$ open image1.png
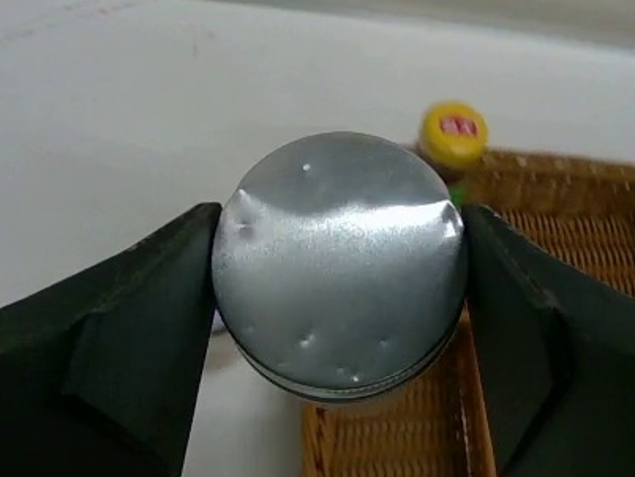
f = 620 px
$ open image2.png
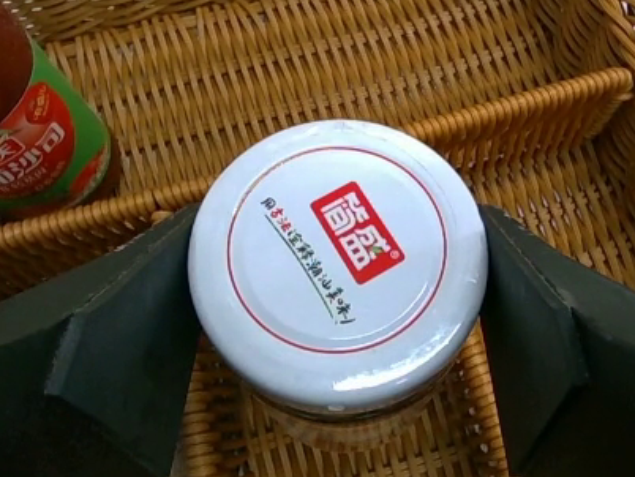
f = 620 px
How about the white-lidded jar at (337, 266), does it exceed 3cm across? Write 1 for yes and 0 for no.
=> 1
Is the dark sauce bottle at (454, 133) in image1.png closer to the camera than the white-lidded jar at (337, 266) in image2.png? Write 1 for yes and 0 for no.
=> 0
